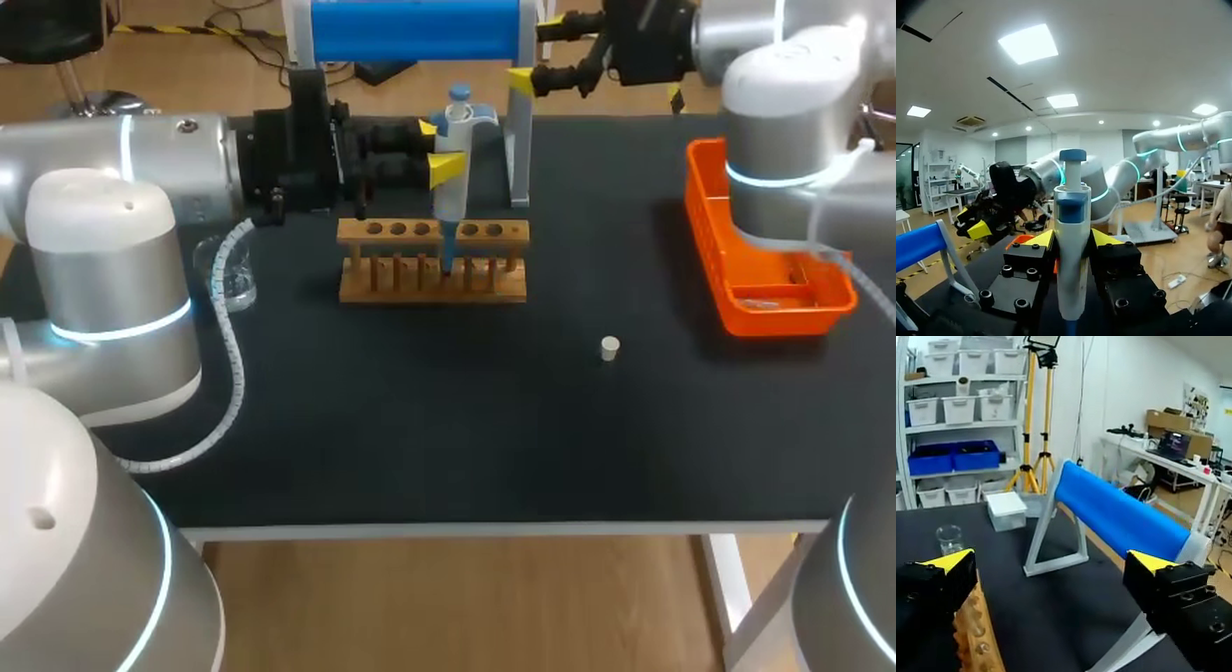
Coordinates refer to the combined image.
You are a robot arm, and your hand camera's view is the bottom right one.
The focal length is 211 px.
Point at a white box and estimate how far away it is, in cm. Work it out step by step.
Position in the image: (1006, 509)
Opposite edges: (989, 513), (1026, 507)
Span in the image = sqrt((1026 - 989)^2 + (513 - 507)^2) = 37 px
Real span ≈ 11.3 cm
Depth = focal length * real span / span in the image = 211 * 11.3 / 37 = 64.4 cm
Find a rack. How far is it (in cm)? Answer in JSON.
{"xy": [983, 648], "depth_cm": 20.1}
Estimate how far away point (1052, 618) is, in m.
0.34
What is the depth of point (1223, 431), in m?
4.04
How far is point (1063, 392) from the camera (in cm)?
243.6
